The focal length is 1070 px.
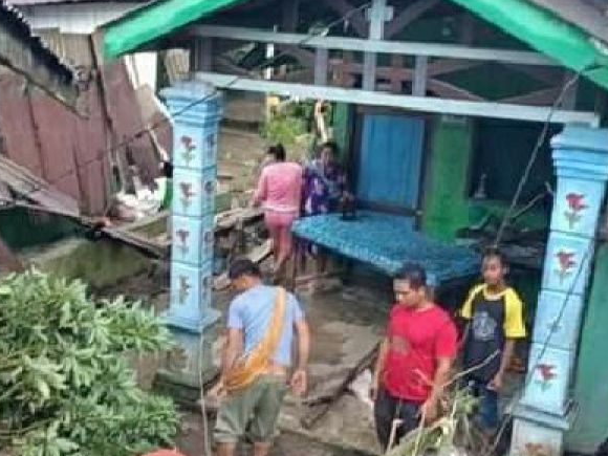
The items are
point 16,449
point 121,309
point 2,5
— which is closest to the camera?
point 2,5

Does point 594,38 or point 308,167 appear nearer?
point 594,38

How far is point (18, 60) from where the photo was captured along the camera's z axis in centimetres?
441

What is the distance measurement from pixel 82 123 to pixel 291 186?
2.60 meters

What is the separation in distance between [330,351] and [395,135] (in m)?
2.49

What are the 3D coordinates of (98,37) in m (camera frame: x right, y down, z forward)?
(-2.23, -2.07, 11.58)

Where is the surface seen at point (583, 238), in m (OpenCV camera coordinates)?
(1.86, 0.07, 7.35)

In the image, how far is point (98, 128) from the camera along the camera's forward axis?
480 inches

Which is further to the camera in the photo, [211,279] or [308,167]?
[308,167]

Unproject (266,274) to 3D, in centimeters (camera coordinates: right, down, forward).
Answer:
(-40, 50, 1150)

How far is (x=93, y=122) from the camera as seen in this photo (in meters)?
12.2

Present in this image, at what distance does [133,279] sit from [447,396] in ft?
17.6

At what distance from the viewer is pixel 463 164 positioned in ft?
34.7

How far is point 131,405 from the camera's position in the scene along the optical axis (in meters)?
6.42

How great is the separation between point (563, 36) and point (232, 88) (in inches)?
104

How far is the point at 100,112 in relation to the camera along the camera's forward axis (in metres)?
12.3

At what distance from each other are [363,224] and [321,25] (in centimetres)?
299

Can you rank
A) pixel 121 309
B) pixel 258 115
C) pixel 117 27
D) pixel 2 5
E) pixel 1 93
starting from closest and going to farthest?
pixel 2 5, pixel 121 309, pixel 117 27, pixel 1 93, pixel 258 115

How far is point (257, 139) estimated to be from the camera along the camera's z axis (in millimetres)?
19713

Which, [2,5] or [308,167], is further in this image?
[308,167]

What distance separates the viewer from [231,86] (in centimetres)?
828

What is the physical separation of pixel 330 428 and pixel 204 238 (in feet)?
5.95

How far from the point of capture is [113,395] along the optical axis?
6250mm
